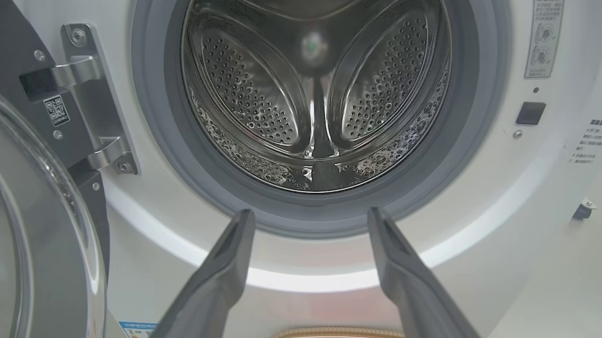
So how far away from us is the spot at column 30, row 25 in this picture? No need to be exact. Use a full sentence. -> Seen from the camera, the spot at column 30, row 25 lies at a depth of 193 mm.
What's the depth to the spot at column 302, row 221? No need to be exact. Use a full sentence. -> The range from the camera to the spot at column 302, row 221 is 307 mm.
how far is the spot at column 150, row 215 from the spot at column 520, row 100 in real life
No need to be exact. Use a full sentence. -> The spot at column 520, row 100 and the spot at column 150, row 215 are 363 mm apart.
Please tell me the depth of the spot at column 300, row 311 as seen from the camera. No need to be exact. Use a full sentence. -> The distance between the camera and the spot at column 300, row 311 comes out to 368 mm.
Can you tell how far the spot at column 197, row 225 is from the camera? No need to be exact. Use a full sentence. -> Along the camera's viewing axis, the spot at column 197, row 225 is 314 mm out.
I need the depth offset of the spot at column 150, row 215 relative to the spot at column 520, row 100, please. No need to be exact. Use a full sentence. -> The distance from the camera to the spot at column 150, row 215 exceeds that to the spot at column 520, row 100 by 69 mm.
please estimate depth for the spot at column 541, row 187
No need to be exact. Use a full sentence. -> The camera is separated from the spot at column 541, row 187 by 257 mm.
